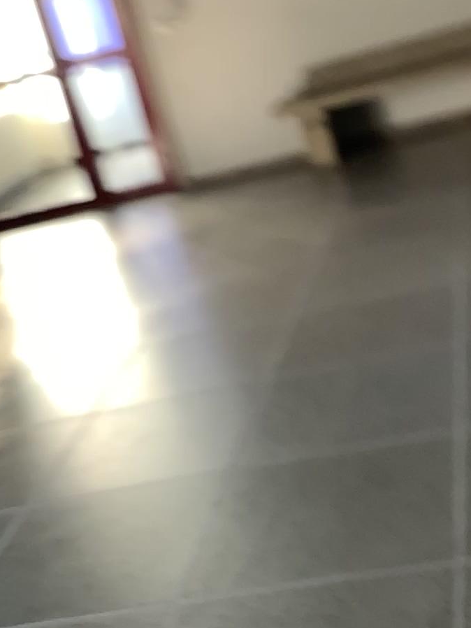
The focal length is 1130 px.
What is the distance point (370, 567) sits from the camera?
268 cm

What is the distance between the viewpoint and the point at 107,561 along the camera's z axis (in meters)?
3.10

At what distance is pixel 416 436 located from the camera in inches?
128

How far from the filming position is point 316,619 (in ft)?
8.34

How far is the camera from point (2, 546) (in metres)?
3.39

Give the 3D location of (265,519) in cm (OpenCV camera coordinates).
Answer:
(8, 55, 305)

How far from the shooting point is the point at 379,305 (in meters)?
4.38

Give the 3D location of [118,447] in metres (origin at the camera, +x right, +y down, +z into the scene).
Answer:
(-0.40, 0.45, 3.84)

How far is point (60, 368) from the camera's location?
4781mm

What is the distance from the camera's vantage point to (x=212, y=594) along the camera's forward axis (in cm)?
278

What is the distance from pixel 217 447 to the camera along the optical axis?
361 centimetres
